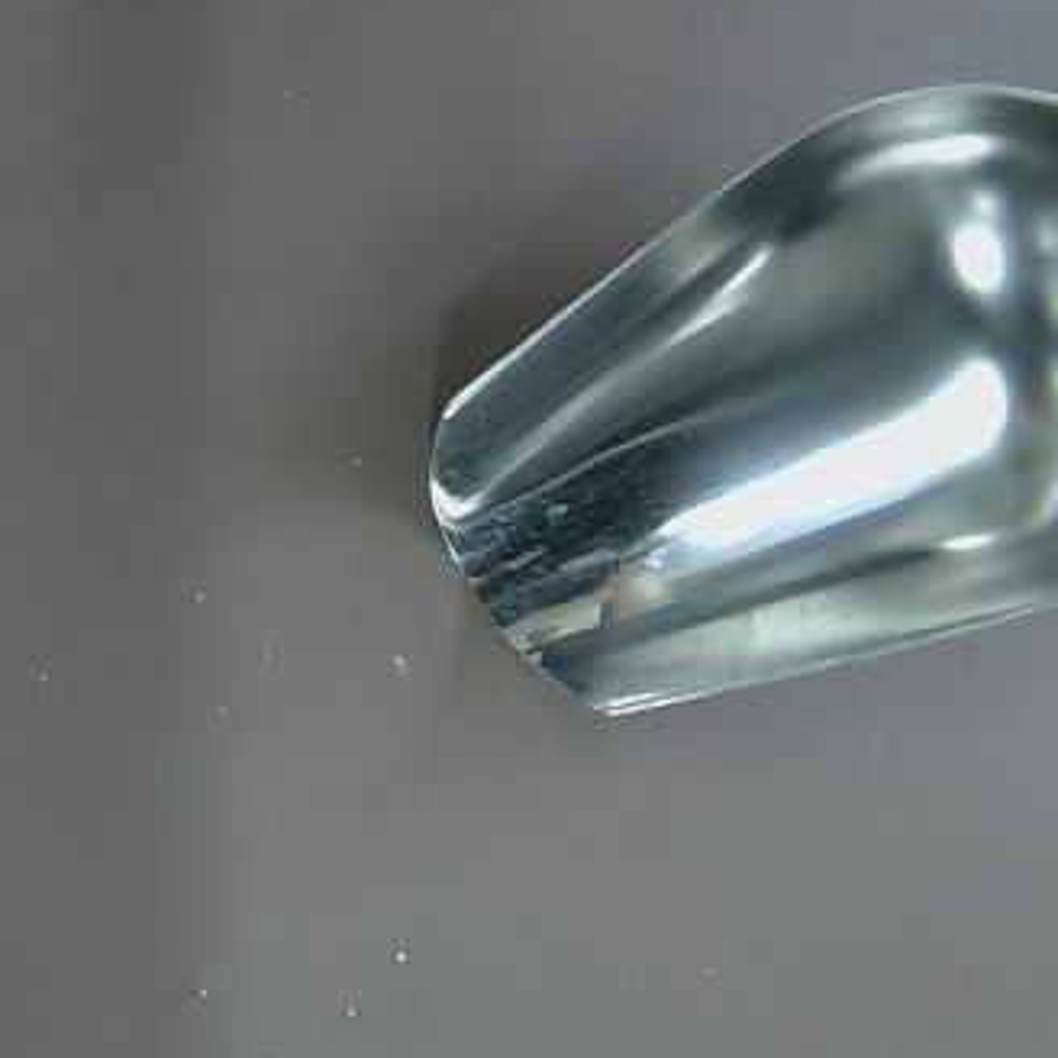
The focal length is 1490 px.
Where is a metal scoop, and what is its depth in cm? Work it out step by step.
Position in the image: (914, 379)
Edge pixels: (837, 122), (972, 623)
Apparent size = √((972 - 837)² + (623 - 122)²) = 519 px
Physical size ≈ 9.8 cm
Distance from the camera = focal length × physical size / apparent size = 1490 × 9.8 / 519 = 28.1 cm
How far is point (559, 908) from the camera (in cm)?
31.7
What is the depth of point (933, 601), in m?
0.28
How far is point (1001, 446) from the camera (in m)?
0.28
